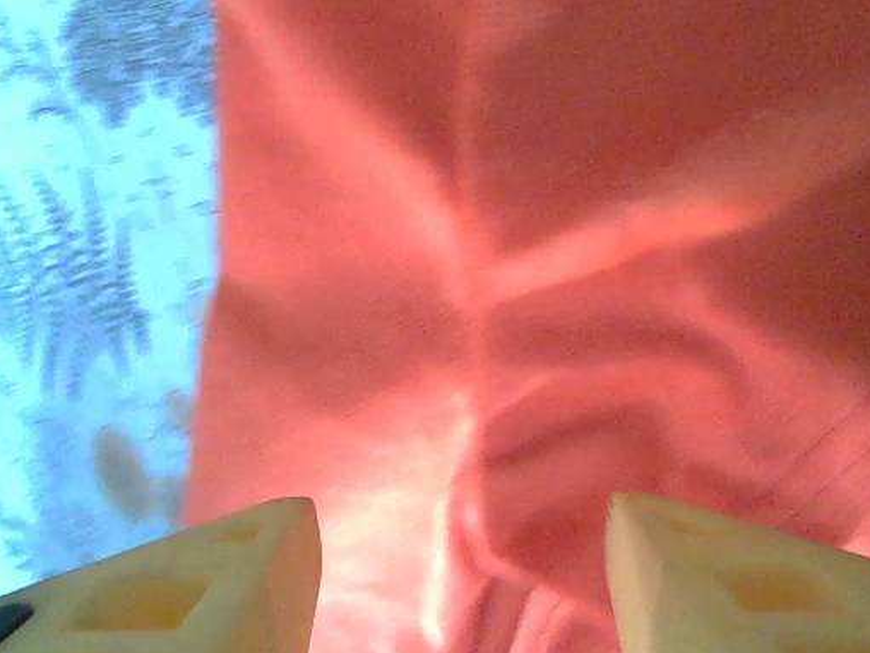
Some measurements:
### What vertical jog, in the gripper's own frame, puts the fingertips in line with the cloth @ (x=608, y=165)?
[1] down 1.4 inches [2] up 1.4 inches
[2]

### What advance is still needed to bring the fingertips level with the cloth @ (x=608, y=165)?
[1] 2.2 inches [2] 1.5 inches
[1]

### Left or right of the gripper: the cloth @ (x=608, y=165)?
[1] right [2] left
[1]

